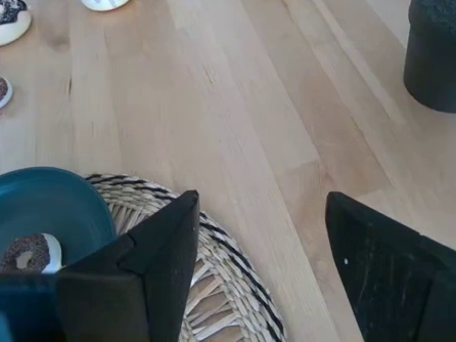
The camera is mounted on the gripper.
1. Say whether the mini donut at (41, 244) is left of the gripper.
Yes
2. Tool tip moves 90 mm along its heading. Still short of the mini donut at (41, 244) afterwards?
Yes
